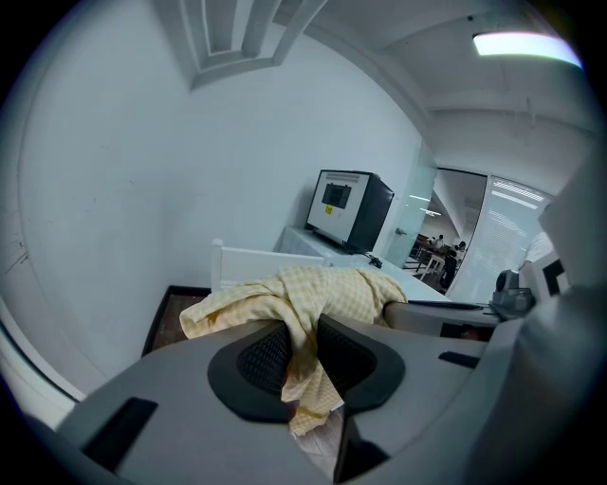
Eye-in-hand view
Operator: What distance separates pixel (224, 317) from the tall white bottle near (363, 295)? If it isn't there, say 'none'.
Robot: none
Operator: Find any clothing and give the pixel. If it isn't there, say 'none'.
Robot: (313, 289)
